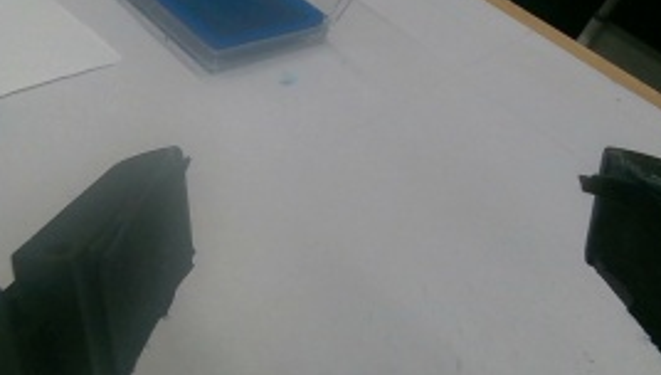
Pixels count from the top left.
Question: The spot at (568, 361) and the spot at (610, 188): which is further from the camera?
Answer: The spot at (568, 361)

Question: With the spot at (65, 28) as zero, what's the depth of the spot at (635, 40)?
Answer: 131.3 centimetres

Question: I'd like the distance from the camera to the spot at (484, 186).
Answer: 27.3 centimetres

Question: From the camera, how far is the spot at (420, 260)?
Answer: 22.2 centimetres

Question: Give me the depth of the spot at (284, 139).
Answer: 25.1 centimetres

